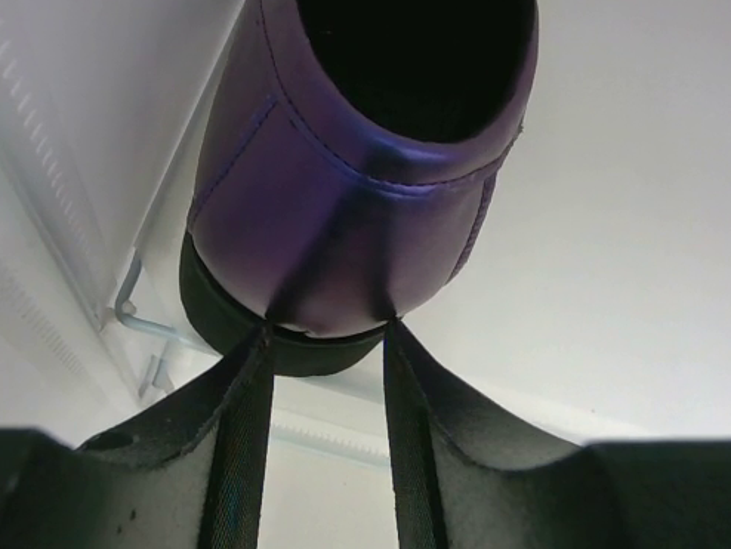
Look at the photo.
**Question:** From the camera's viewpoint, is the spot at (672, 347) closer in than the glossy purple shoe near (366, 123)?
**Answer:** No.

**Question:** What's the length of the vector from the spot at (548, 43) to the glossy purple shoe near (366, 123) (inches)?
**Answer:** 9in.

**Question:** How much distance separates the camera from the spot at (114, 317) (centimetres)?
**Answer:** 18cm.

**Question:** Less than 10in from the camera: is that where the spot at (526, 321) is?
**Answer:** Yes.

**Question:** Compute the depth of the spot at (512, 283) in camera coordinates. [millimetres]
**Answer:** 222mm.

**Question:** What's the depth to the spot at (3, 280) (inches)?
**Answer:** 4in.

